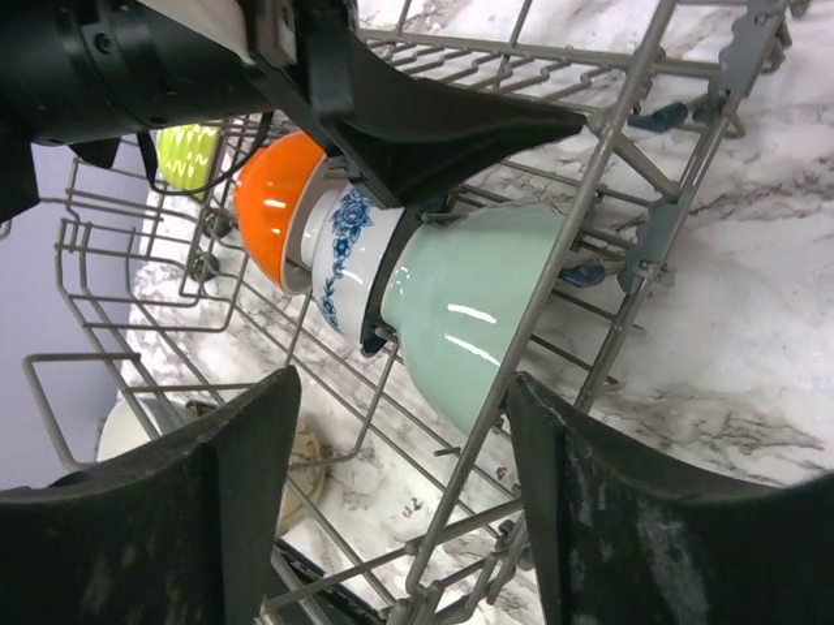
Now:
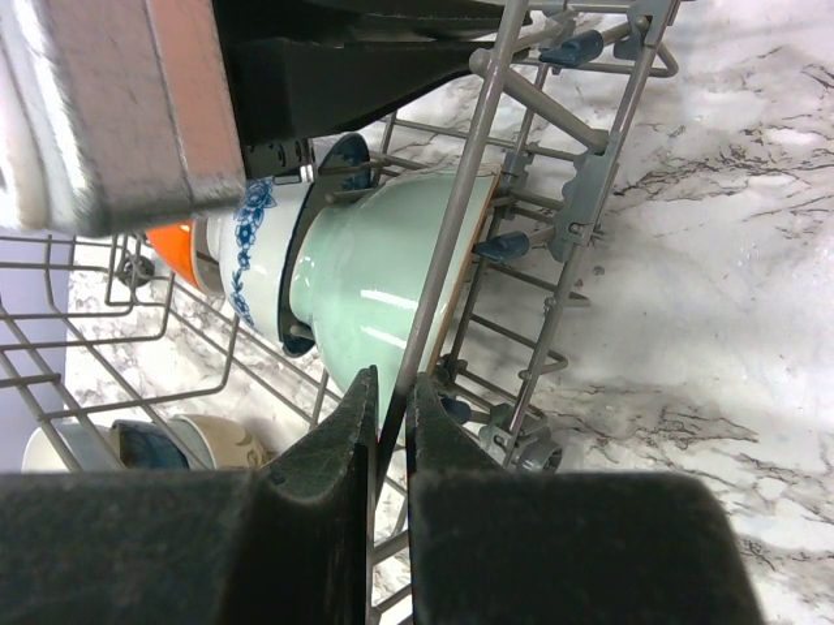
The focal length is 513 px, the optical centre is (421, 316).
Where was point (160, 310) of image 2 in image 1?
[225, 306]
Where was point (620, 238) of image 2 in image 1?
[691, 254]
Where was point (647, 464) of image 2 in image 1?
[710, 467]
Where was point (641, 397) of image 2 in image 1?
[706, 403]
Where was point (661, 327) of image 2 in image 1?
[728, 338]
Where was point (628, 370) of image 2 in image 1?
[694, 377]
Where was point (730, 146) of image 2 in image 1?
[804, 173]
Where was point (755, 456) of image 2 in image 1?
[820, 463]
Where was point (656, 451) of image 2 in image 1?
[719, 455]
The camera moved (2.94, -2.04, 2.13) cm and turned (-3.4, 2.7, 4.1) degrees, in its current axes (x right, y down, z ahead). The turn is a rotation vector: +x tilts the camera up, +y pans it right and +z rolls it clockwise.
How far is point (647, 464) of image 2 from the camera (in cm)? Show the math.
Match in image 1: (710, 467)
Lens distortion: small
With the camera's turn undone = (710, 467) rotated by (3.4, -2.7, -4.1) degrees = (684, 412)
Shift in y = 412 − 464 = -52 px
Pixels from centre = 412 − 316 = 96 px
Depth = (focal length × move down − pixels from centre × move ahead) ÷ shift = (513 × (-2.04) − 96 × 2.13) ÷ (-52) = (-1046.52 − 204.48) ÷ (-52) = -1251 ÷ (-52) = 24.1 cm
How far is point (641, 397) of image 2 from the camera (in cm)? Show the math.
Match in image 1: (706, 403)
Lens distortion: small
With the camera's turn undone = (706, 403) rotated by (3.4, -2.7, -4.1) degrees = (678, 351)
Shift in y = 351 − 397 = -46 px
Pixels from centre = 351 − 316 = 35 px
Depth = (focal length × move down − pixels from centre × move ahead) ÷ shift = (513 × (-2.04) − 35 × 2.13) ÷ (-46) = (-1046.52 − 74.55) ÷ (-46) = -1121.07 ÷ (-46) = 24.4 cm
